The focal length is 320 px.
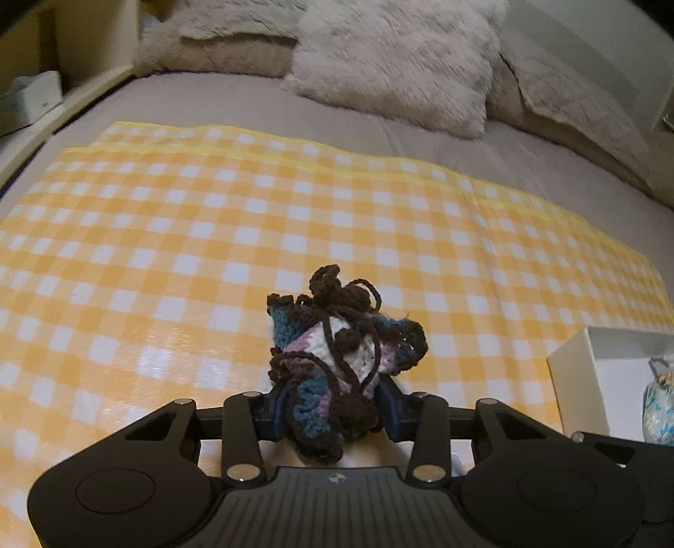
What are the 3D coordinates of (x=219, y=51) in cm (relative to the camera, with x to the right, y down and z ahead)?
(-22.5, -49.2, 41.9)

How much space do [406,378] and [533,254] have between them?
0.227 m

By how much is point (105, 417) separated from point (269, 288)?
140 mm

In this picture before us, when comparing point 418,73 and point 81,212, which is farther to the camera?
point 418,73

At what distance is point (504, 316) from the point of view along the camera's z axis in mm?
246

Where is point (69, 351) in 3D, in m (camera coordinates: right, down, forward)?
(-0.175, 0.028, 0.149)

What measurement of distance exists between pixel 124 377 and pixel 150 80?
612 mm

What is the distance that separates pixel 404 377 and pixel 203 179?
0.821 ft

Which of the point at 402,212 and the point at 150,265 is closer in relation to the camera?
the point at 150,265

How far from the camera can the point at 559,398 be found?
0.660 ft

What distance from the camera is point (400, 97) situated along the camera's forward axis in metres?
0.403

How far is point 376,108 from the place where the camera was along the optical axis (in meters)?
0.430

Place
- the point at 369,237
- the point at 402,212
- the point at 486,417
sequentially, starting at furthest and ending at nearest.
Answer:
1. the point at 402,212
2. the point at 369,237
3. the point at 486,417

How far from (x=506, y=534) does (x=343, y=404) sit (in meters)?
0.087

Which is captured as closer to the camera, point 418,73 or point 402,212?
point 402,212

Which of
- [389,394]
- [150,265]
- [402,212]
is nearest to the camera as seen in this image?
[389,394]

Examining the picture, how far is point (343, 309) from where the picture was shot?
0.145m

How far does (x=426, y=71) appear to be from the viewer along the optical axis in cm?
37.2

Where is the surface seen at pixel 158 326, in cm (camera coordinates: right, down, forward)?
(-11.5, 1.1, 18.0)

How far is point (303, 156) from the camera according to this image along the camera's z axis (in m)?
0.322

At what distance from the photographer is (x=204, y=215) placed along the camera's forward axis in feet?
0.794

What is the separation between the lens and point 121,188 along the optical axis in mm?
237
